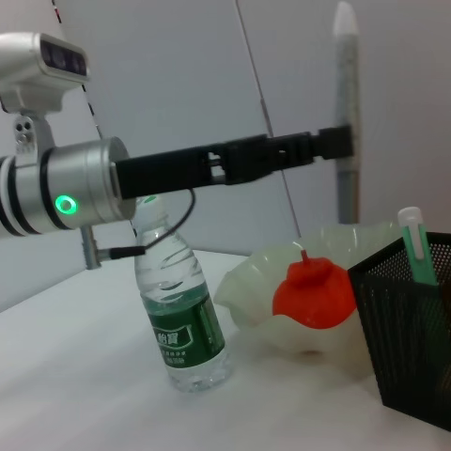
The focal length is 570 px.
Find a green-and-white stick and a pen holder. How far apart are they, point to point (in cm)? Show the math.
Green-and-white stick: pixel (417, 246), depth ≈ 40.7 cm
Pen holder: pixel (420, 339), depth ≈ 36.3 cm
Offset across the image ≈ 6.0 cm
Depth offset = 40.7 - 36.3 = 4.4 cm
Distance = sqrt(offset across the image^2 + depth offset^2) = sqrt(6.0^2 + 4.4^2) = 7.4 cm
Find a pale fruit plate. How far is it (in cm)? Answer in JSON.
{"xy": [256, 292], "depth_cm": 60.6}
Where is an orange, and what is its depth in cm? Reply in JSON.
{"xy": [314, 287], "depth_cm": 51.9}
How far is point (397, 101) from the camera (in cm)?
53.5
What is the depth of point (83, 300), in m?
0.859
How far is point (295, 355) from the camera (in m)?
0.526
